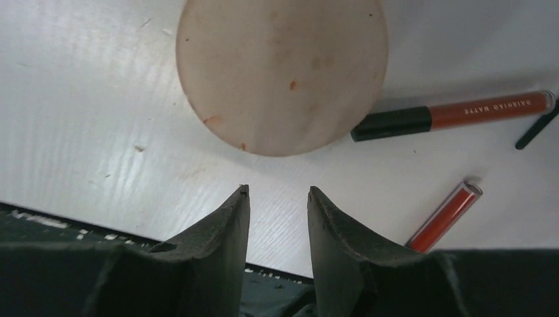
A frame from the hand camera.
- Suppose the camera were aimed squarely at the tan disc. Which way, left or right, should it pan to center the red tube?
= right
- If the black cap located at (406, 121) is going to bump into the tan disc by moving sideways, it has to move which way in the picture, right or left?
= left
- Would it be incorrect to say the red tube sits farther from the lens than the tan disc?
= no
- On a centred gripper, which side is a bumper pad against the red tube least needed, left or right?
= left
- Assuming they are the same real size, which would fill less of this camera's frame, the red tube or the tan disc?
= the red tube
